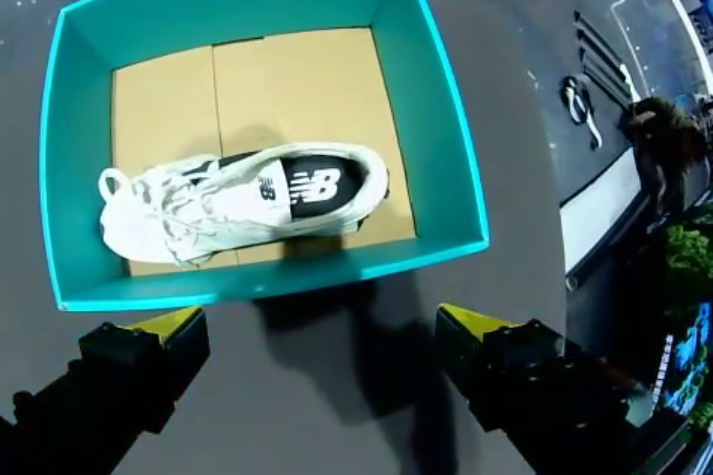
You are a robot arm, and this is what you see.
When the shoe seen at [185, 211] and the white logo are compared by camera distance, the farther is the white logo.
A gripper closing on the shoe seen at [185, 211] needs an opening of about 7.4 centimeters.
